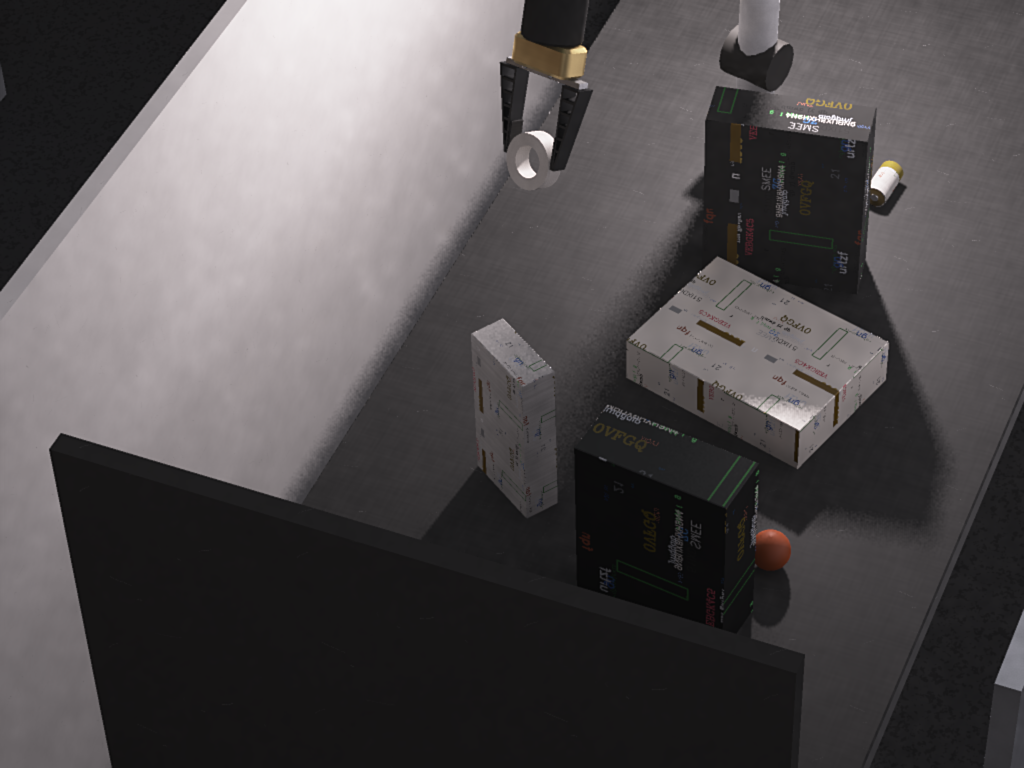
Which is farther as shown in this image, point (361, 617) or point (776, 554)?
point (776, 554)

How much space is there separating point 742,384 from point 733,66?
0.41 meters

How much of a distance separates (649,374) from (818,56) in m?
0.58

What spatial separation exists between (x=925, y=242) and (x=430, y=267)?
864mm

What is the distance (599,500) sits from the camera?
280.0cm

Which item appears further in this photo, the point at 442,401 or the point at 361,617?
the point at 442,401

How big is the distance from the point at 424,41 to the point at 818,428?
2.979 feet

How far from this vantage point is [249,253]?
3346 mm

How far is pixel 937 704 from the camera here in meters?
3.63

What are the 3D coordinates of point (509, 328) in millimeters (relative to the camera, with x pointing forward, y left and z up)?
(2911, 2, 53)

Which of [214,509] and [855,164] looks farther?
[855,164]

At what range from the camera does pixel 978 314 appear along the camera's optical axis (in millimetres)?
3173

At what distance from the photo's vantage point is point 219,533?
2.45 m

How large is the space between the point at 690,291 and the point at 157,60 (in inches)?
64.39

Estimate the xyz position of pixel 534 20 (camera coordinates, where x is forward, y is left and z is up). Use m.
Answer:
(2.884, -0.021, 0.346)

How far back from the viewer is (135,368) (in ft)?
10.31

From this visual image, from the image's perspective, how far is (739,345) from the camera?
3.07m

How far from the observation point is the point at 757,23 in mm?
3216

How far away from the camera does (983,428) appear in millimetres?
3056

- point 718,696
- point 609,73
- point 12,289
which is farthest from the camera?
point 609,73

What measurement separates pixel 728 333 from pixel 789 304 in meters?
0.08

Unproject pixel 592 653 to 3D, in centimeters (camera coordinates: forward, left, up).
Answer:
(235.7, -6.3, -21.0)

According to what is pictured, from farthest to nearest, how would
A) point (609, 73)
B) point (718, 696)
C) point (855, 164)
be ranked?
point (609, 73), point (855, 164), point (718, 696)
